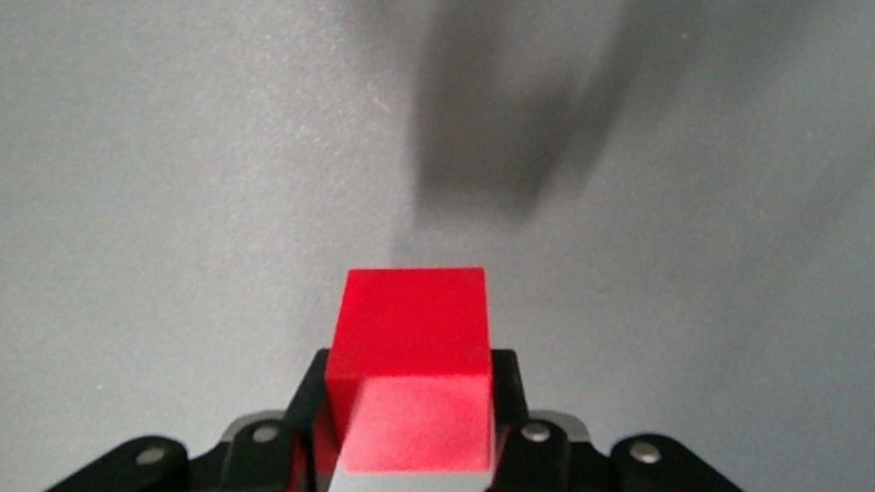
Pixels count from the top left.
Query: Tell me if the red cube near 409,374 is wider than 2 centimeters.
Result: yes
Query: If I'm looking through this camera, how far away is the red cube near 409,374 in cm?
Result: 12.5 centimeters
